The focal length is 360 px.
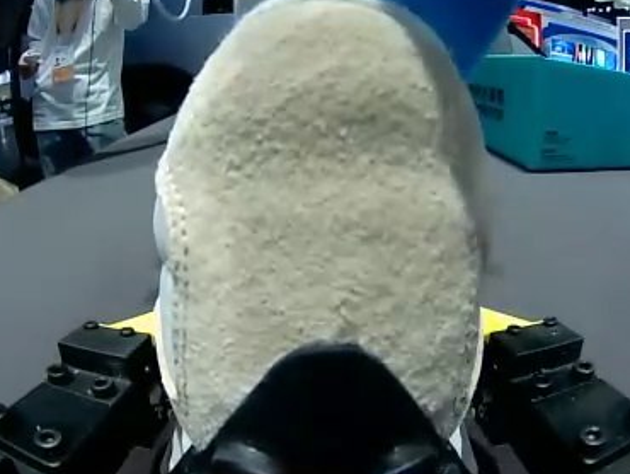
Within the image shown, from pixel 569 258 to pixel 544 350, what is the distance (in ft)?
0.59

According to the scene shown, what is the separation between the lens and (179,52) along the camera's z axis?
7.401ft

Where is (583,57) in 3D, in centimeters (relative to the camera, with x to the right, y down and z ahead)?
(515.4, -315.5, 482.0)

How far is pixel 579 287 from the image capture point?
17.4 centimetres

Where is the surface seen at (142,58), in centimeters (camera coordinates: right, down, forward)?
(-132.5, -128.8, 225.7)

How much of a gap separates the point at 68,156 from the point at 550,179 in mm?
1570

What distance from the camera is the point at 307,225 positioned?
57 mm

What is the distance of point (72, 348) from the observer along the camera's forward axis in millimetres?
70

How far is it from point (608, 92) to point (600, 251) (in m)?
0.29

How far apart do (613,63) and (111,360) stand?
818.5 centimetres

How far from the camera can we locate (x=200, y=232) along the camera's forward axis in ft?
0.19

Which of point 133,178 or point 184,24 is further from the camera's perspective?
point 184,24

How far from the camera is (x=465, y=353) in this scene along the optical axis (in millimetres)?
63

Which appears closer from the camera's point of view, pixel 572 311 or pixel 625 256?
pixel 572 311

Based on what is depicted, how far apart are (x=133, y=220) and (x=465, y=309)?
27.7cm

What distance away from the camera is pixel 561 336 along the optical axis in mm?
74

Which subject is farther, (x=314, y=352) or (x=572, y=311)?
(x=572, y=311)

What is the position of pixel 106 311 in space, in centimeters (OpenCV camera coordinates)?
(-11.1, 4.4, 16.9)

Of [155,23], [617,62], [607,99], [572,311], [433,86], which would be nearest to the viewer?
[433,86]

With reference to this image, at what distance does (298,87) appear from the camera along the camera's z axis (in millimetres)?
53

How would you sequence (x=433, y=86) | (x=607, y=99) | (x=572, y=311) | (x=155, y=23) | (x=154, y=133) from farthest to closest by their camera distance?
1. (x=155, y=23)
2. (x=154, y=133)
3. (x=607, y=99)
4. (x=572, y=311)
5. (x=433, y=86)

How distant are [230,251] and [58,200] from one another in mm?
360

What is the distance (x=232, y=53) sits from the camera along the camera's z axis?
5.4 centimetres
